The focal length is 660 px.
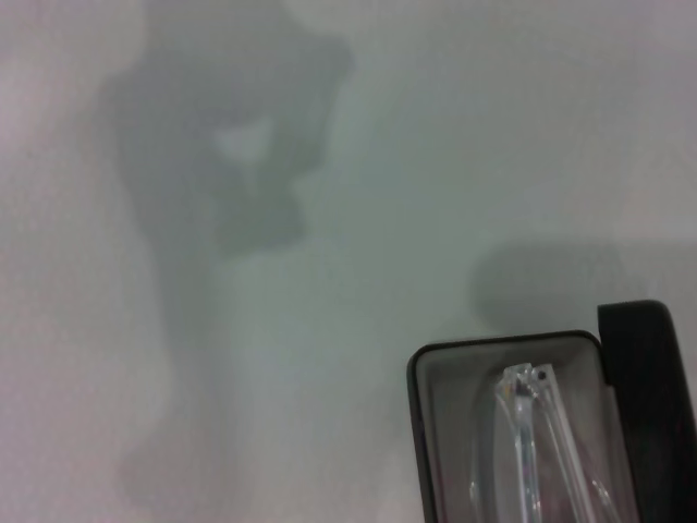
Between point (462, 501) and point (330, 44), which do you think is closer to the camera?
point (462, 501)

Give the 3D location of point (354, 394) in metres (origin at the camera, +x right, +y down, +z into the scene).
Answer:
(-0.001, 0.047, 0.237)

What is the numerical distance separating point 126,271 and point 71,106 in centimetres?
7.0

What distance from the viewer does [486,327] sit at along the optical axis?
24.6 cm

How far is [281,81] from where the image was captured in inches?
10.53

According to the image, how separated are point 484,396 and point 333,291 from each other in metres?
0.066

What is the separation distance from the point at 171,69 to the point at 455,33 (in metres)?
0.118

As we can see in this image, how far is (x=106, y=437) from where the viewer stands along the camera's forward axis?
0.228m

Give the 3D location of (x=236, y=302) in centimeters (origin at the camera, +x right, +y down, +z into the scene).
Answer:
(-4.4, 1.4, 24.3)

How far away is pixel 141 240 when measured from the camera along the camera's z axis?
246mm

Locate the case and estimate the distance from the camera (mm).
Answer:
[418, 384], 231 mm

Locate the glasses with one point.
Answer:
(529,404)

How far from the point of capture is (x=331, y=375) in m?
0.238

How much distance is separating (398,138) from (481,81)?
44 mm

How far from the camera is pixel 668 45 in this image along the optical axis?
0.286m

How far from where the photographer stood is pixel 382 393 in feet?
0.779

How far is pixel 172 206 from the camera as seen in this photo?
0.250 m
